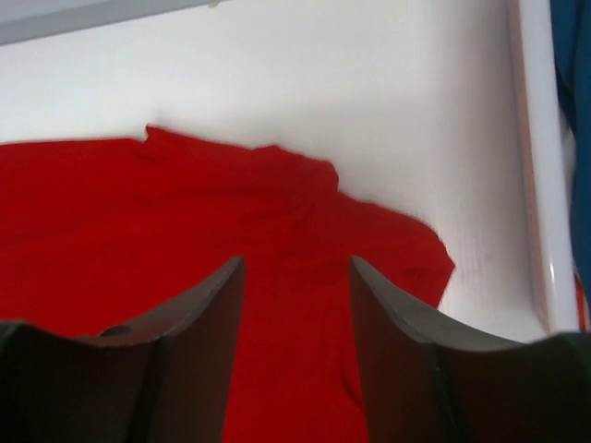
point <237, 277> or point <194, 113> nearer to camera point <237, 277>
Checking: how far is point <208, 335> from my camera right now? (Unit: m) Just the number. 0.091
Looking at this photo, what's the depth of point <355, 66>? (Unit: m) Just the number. 0.307
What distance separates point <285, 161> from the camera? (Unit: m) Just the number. 0.310
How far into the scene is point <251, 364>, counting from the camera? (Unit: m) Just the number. 0.315
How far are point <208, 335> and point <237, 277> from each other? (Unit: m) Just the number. 0.039
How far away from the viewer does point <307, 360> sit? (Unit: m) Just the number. 0.313
